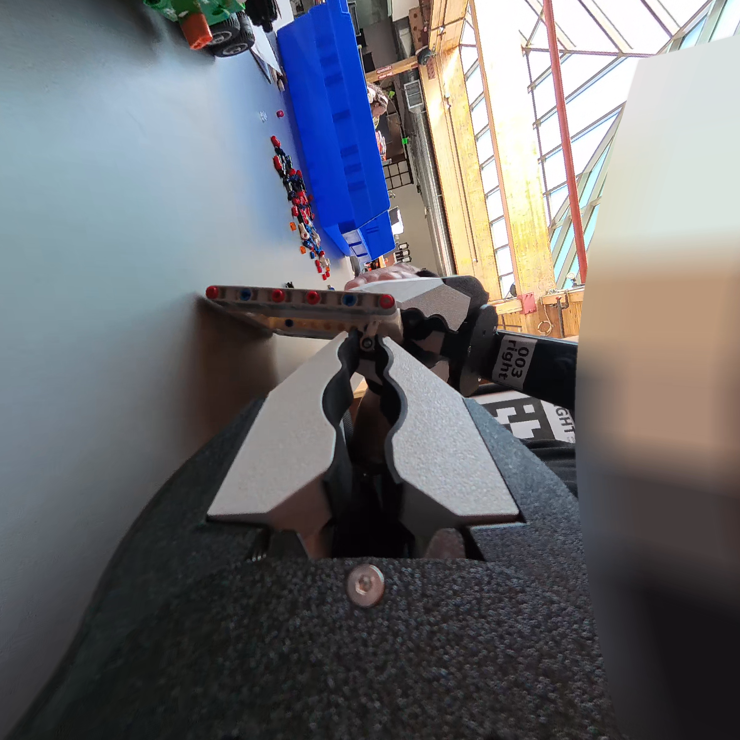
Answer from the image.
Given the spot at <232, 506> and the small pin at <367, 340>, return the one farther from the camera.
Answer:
The small pin at <367, 340>, by depth.
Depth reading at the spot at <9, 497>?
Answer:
Depth: 6.5 centimetres.
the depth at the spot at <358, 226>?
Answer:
That's 43.5 centimetres.
